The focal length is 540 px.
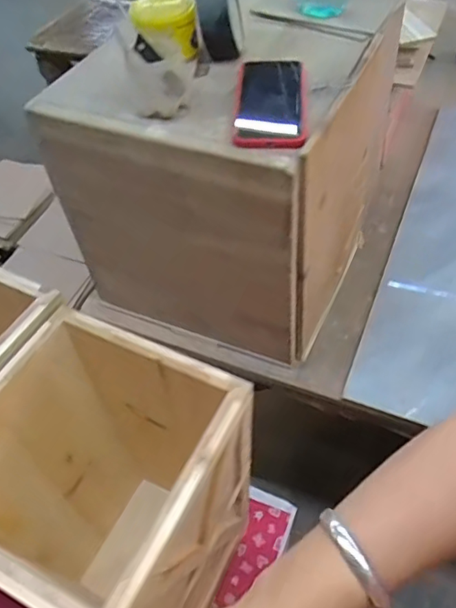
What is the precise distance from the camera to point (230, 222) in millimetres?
628

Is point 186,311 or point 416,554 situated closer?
point 416,554

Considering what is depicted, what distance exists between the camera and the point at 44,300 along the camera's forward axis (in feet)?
2.199

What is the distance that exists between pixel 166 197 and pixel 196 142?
0.101m

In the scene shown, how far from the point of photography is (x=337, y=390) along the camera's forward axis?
2.579 feet

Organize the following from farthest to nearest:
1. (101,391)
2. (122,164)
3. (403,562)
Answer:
1. (101,391)
2. (122,164)
3. (403,562)

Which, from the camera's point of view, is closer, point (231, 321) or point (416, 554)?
point (416, 554)

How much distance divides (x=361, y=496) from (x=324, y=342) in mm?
509

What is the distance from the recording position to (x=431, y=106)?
1.185 m

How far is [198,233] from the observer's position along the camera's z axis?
2.188 feet

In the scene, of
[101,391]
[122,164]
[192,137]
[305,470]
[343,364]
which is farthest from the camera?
[305,470]

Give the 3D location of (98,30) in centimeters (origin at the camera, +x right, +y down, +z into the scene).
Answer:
(-40.5, -86.5, 167.2)

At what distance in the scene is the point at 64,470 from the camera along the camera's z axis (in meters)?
0.740

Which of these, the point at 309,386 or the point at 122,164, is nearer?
the point at 122,164

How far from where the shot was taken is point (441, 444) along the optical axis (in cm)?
31.6

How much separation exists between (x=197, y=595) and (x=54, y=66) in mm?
1490

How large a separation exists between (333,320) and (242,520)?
1.074 feet

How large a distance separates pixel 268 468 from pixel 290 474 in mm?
64

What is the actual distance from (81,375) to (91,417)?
2.78 inches

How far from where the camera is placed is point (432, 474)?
0.305 meters

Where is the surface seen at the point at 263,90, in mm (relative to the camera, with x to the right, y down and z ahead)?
(44, -266, 645)

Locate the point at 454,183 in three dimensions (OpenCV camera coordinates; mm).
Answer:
(430, -230, 970)

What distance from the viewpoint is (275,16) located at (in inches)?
27.79
